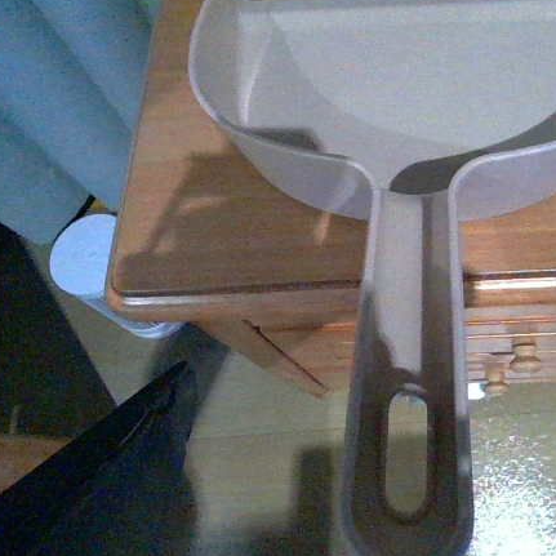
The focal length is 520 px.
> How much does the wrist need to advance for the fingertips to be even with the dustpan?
7.9 inches from the fingertips.
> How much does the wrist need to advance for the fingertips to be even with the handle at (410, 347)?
1.9 inches from the fingertips.
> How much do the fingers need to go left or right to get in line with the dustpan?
Looks like 0.8 inches right.
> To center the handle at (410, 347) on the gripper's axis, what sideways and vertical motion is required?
It's 0.3 inches right and 1.1 inches down in the gripper's frame.
